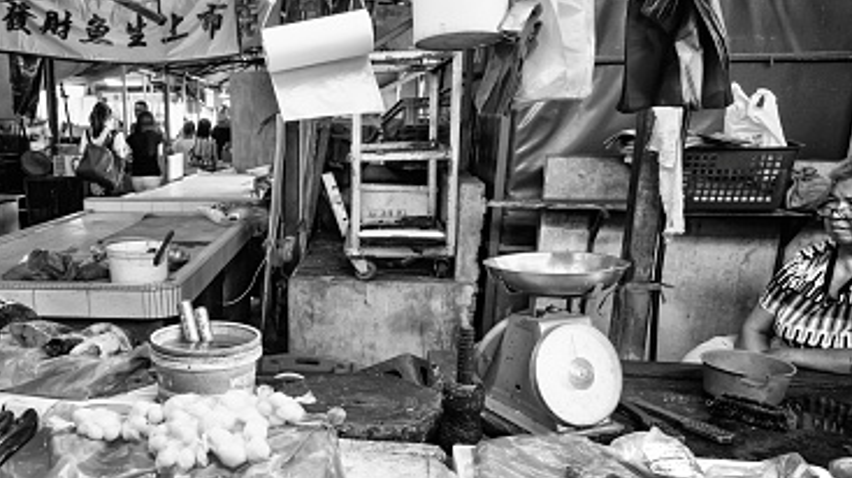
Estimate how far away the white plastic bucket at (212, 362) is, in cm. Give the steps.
Edges: (149, 360), (263, 349)
Actual span ≈ 38.6 cm
Span in the image = √((263 - 149)² + (360 - 349)²) = 115 px
Focal length ≈ 580 px
Distance from the camera = focal length × actual span / span in the image = 580 × 38.6 / 115 = 194.7 cm
